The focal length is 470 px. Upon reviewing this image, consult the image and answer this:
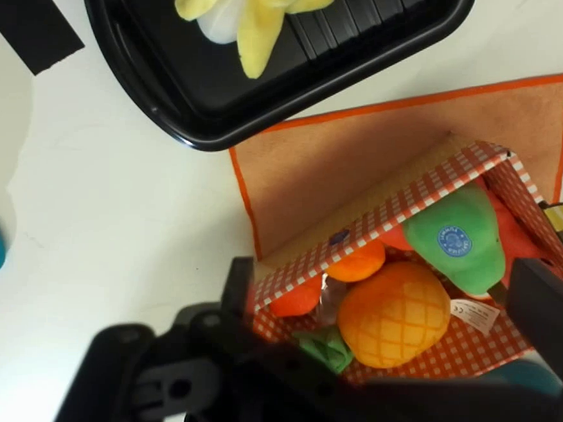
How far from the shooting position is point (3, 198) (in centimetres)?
42.9

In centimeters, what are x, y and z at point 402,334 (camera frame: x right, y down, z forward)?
(9.8, 10.1, 38.1)

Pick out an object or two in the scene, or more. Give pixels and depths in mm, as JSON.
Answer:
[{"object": "tray", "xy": [206, 89], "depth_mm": 370}, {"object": "banana toy", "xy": [264, 22], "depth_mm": 302}]

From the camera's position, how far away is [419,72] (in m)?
0.362

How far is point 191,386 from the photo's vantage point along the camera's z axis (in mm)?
115

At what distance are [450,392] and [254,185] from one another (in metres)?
0.334

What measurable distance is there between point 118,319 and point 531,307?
452 millimetres

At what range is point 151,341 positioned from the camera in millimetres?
108

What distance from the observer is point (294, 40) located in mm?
346

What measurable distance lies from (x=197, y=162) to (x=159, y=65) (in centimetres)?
8.5

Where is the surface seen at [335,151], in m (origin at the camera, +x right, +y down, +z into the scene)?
(0.045, -0.050, 0.397)

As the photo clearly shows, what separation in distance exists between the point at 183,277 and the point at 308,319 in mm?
132

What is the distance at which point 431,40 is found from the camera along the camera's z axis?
324mm

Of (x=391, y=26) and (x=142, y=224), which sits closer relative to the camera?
(x=391, y=26)

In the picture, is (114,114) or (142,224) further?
(142,224)

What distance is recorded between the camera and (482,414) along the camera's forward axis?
8.6 centimetres

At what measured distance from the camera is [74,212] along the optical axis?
435 millimetres

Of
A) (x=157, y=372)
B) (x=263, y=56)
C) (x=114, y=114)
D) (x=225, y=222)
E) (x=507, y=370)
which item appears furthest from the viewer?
(x=507, y=370)
